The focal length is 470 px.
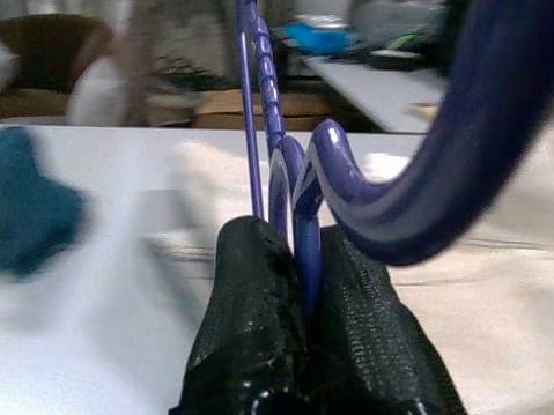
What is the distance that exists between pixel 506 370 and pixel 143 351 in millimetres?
218

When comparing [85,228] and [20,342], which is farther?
[85,228]

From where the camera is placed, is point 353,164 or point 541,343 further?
point 541,343

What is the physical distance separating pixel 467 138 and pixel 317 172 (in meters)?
0.022

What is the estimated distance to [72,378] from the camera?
28.5 cm

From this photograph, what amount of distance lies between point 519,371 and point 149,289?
0.257m

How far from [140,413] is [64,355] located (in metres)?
0.073

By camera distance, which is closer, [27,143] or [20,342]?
[20,342]

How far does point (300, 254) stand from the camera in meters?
0.079

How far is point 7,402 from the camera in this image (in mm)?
266

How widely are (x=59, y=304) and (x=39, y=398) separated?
0.291 ft

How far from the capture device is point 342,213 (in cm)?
6.7

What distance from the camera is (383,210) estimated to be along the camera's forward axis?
0.214ft

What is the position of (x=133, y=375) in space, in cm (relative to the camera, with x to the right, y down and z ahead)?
(-9.0, 10.5, 29.1)

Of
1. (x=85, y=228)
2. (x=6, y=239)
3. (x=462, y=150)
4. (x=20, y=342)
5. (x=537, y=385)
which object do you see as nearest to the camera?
(x=462, y=150)

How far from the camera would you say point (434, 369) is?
6.3 cm

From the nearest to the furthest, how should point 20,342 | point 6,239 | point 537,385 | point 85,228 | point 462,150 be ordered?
1. point 462,150
2. point 537,385
3. point 20,342
4. point 6,239
5. point 85,228

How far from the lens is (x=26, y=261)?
1.279 feet

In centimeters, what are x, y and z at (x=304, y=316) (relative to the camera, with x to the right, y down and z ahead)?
(0.4, 1.7, 7.4)

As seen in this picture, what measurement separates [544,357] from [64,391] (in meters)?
0.273

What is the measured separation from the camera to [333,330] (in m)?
0.067

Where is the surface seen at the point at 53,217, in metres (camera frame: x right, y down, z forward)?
(-0.203, 0.010, 0.419)

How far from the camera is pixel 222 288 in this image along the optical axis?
7.0 cm
